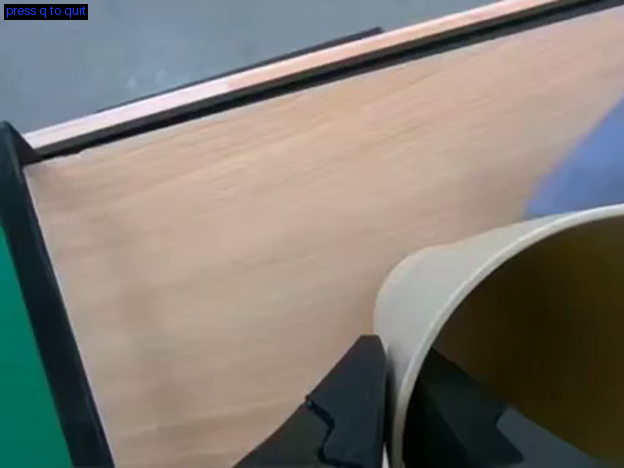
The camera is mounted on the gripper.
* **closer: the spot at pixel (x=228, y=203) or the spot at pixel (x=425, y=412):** spot at pixel (x=425, y=412)
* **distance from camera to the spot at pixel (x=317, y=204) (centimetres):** 24
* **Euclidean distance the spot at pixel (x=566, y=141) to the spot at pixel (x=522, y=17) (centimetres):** 21
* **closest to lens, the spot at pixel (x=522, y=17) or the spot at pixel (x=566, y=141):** spot at pixel (x=566, y=141)
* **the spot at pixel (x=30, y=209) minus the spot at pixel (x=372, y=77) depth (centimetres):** -7
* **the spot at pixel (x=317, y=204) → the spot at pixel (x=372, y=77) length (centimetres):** 7
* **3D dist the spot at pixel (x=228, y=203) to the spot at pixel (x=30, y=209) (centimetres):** 8
